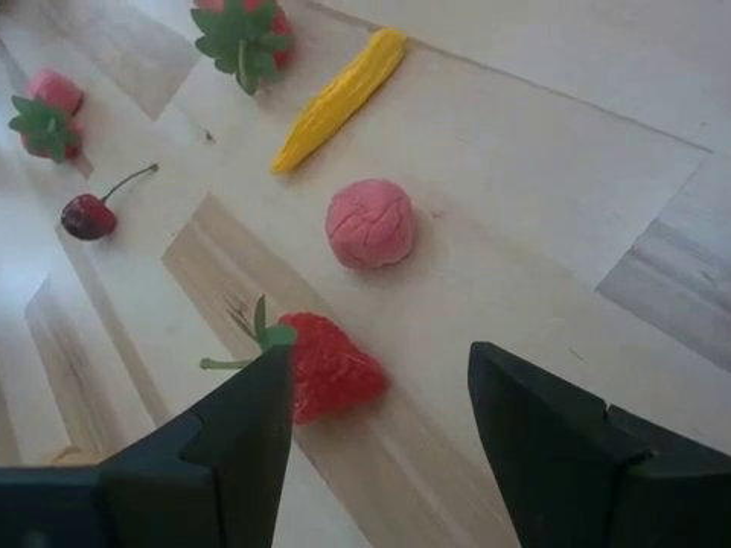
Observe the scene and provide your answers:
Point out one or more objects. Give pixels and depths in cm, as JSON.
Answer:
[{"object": "pink ball", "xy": [370, 224], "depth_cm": 14.4}, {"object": "cherry", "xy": [90, 216], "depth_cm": 23.4}]

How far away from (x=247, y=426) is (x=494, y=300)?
0.295 ft

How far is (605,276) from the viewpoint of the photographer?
0.13 meters

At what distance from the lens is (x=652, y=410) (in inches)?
4.51

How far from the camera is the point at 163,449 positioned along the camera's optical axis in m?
0.06

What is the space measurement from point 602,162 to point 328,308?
92mm

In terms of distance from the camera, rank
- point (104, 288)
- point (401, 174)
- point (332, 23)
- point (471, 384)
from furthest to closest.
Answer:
1. point (104, 288)
2. point (332, 23)
3. point (401, 174)
4. point (471, 384)

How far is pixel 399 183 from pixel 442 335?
5.5cm

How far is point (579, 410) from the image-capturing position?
7.5cm

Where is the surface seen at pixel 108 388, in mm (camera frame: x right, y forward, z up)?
(-113, 210, -50)

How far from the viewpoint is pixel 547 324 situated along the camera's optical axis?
0.13 meters

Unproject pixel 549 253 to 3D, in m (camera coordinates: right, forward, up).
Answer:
(0.049, 0.137, 0.006)

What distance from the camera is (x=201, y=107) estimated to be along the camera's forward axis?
241 millimetres

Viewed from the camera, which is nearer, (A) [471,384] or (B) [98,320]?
(A) [471,384]

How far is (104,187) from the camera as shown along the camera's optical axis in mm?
264

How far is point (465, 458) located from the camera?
13.0 cm

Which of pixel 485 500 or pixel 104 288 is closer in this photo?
pixel 485 500
